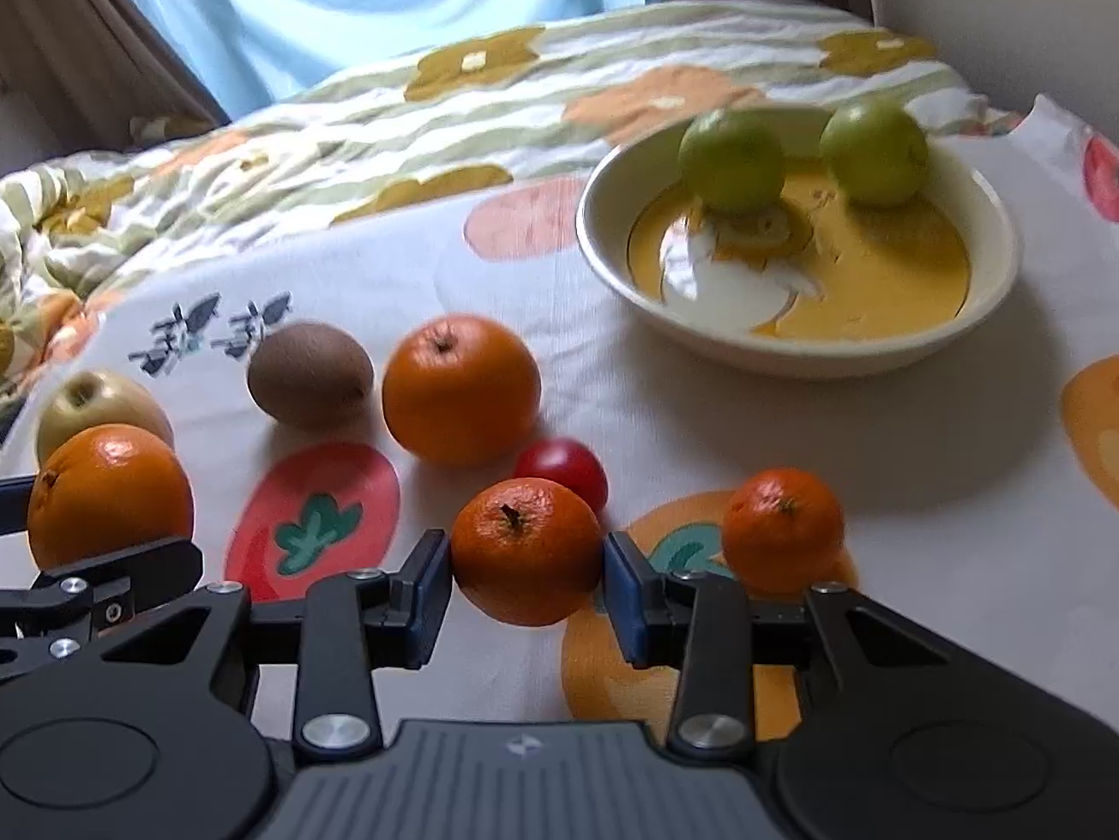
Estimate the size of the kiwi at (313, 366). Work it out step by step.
Actual span ≈ 4.6 cm
Endpoints: (290, 425), (330, 326)
Span in pixels = √((330 − 290)² + (425 − 326)²) = 107 px
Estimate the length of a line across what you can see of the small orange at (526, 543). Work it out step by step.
Actual span ≈ 3.1 cm
Endpoints: (526, 478), (526, 625)
Span in pixels = 625 − 478 = 147 px
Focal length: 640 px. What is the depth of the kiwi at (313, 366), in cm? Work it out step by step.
Depth = focal length × actual span ÷ span in pixels = 640 × 4.6 ÷ 107 = 27.5 cm
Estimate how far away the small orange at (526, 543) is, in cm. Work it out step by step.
Depth = focal length × actual span ÷ span in pixels = 640 × 3.1 ÷ 147 = 13.5 cm
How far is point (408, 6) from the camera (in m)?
1.386
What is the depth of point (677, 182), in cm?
32.4
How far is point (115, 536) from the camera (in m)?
0.149
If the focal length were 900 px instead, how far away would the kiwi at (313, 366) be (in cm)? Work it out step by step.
Depth = focal length × actual span ÷ span in pixels = 900 × 4.6 ÷ 107 = 38.7 cm
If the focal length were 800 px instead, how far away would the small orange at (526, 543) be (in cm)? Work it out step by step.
Depth = focal length × actual span ÷ span in pixels = 800 × 3.1 ÷ 147 = 16.9 cm
